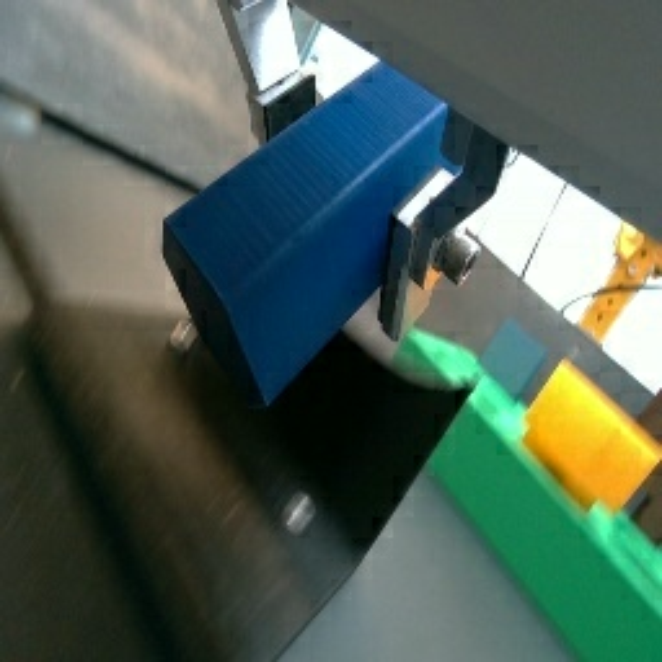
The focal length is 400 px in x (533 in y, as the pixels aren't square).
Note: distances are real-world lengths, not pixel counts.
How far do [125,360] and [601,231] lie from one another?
133.5 centimetres

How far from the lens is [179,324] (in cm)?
17.4

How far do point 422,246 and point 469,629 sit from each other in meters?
0.145

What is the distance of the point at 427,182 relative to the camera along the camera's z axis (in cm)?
11.8

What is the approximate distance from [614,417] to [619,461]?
2.0 centimetres

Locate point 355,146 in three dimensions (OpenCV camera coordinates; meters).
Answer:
(0.009, -0.039, 0.113)

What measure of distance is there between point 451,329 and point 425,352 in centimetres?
28.3

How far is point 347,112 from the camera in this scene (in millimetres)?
120

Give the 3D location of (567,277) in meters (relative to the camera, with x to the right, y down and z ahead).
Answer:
(0.701, -0.114, 1.150)

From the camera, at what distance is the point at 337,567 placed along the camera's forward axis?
145 millimetres

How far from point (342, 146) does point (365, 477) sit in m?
0.094

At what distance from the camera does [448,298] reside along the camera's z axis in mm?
569

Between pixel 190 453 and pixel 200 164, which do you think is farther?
pixel 200 164

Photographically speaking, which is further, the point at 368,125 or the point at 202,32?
the point at 202,32

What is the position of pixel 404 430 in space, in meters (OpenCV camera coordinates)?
(0.030, 0.028, 0.152)

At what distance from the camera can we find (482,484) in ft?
0.881

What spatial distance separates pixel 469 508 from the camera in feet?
0.893

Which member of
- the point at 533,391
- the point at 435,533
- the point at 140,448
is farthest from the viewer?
the point at 533,391

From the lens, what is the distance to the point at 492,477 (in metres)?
0.266

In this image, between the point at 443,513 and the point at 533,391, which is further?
the point at 533,391

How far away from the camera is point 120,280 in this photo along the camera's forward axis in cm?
19.4

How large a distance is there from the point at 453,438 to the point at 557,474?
6.5 centimetres

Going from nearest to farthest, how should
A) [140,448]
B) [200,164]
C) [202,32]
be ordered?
[140,448] → [200,164] → [202,32]
